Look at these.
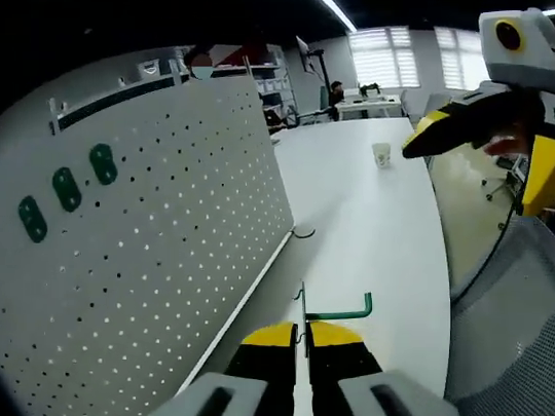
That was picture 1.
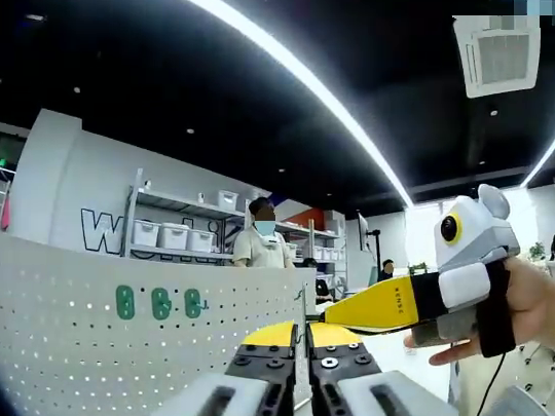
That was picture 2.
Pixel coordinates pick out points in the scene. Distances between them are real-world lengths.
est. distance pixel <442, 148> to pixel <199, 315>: 384.8 centimetres
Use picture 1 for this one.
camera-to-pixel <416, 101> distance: 413.9 centimetres
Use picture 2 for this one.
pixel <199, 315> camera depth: 27.8 centimetres
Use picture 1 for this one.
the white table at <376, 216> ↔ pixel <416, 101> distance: 556.9 centimetres
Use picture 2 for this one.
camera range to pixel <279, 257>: 182.2 centimetres
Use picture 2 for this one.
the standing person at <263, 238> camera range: 178.9 centimetres
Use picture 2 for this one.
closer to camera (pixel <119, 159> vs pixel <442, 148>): pixel <119, 159>
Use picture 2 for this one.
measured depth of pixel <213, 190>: 331.3 centimetres
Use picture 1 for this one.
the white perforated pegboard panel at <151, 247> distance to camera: 22.8 centimetres
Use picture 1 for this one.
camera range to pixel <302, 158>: 102.5 centimetres
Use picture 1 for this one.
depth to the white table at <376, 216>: 48.5 centimetres
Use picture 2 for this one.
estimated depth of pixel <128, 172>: 232.2 centimetres
